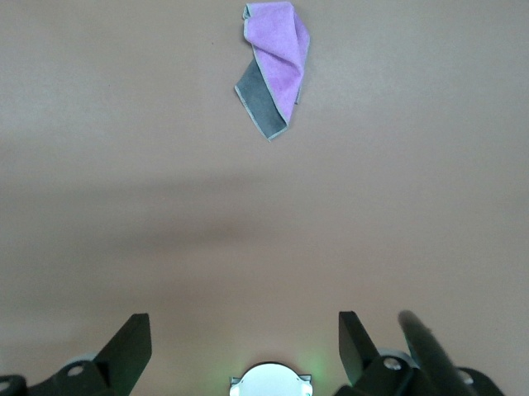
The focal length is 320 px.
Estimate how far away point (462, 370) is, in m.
0.099
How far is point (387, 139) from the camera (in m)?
0.601
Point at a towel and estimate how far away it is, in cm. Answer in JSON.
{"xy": [269, 87], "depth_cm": 57.6}
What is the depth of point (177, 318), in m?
0.698
